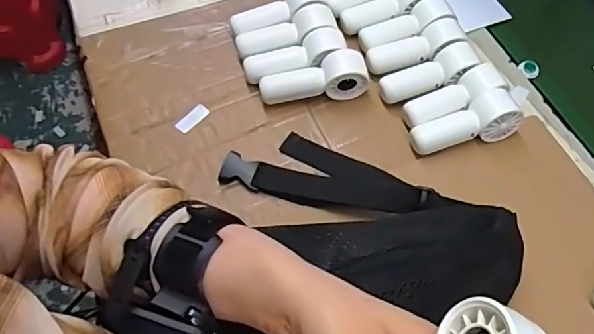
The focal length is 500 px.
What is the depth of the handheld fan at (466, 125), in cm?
50.6
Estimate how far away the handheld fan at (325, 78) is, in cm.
52.3
